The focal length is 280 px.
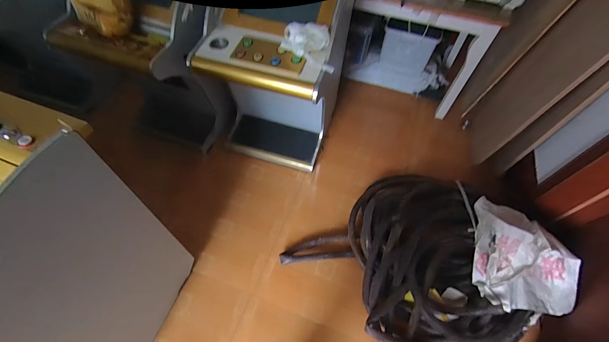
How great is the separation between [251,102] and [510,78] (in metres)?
1.496

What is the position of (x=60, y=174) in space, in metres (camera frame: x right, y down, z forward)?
(-0.503, 0.007, 0.578)

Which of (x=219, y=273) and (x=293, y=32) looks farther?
(x=219, y=273)

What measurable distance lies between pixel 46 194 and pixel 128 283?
16.54 inches

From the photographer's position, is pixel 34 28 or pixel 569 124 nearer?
pixel 569 124

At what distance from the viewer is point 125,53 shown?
118.3 cm

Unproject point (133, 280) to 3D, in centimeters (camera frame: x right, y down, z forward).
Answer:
(-53.2, 33.9, 87.4)

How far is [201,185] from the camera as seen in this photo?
1.581 meters

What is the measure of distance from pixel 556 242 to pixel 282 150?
4.244ft

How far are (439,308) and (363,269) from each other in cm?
33.1

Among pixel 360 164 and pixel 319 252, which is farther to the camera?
pixel 360 164

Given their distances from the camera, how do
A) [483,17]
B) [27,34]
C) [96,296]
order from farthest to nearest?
[27,34] → [483,17] → [96,296]

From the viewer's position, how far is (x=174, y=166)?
1.640 m

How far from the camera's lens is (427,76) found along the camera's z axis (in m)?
1.847

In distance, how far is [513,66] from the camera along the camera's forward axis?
5.256 feet

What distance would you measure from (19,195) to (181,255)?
0.657 metres

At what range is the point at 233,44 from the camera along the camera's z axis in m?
1.170

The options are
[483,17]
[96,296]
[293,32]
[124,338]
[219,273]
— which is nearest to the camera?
[96,296]

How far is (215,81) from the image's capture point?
1.501 metres

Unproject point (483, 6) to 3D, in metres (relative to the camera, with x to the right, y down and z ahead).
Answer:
(0.885, -0.811, 1.361)

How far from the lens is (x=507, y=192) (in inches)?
54.50

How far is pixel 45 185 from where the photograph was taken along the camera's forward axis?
555 millimetres

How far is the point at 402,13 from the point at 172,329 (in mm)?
1788
